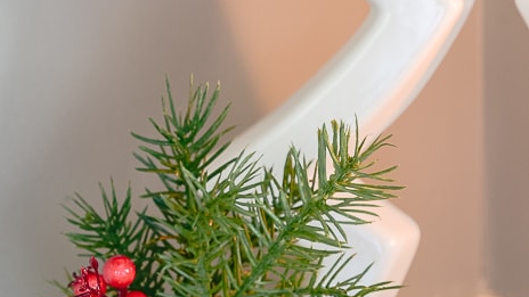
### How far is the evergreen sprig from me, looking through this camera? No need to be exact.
About 49 cm.

